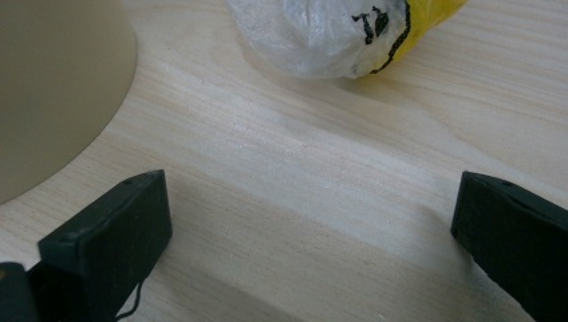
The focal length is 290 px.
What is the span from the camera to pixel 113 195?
0.068 m

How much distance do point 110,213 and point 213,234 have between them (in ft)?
0.139

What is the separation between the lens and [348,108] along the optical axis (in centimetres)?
12.1

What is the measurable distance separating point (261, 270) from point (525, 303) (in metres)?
0.067

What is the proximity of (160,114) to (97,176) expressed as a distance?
0.033 meters

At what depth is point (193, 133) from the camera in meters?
0.116

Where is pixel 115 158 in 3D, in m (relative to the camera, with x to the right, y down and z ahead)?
(-0.064, -0.001, 0.111)

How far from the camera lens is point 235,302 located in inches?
3.50

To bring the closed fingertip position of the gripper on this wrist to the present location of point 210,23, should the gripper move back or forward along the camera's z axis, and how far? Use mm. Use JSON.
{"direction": "forward", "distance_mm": 33}

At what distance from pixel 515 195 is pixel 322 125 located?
67 mm

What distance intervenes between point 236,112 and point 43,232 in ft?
0.262

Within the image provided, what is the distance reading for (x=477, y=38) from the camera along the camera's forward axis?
140mm

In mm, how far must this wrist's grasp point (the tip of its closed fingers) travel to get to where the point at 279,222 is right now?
22

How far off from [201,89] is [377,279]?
0.331 feet

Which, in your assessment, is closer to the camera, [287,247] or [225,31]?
[287,247]

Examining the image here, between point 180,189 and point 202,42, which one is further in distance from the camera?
point 202,42

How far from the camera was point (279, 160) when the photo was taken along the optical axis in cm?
11.1

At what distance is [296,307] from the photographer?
0.088m

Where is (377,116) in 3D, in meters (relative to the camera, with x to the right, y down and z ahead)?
(0.038, -0.018, 0.119)

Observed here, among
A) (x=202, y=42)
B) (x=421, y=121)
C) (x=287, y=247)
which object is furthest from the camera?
(x=202, y=42)

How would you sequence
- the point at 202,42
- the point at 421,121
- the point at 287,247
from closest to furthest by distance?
the point at 287,247 < the point at 421,121 < the point at 202,42

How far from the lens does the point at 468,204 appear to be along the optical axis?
0.078 meters

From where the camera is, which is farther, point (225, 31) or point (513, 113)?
point (225, 31)

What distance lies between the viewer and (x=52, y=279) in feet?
0.170

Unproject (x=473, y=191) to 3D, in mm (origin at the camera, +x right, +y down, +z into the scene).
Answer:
(50, 8, 76)

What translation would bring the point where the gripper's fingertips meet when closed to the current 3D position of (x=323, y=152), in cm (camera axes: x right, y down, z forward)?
(0.6, -1.0, 0.0)

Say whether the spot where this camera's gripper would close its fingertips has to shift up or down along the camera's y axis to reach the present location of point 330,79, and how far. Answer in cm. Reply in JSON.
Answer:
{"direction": "up", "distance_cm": 4.2}
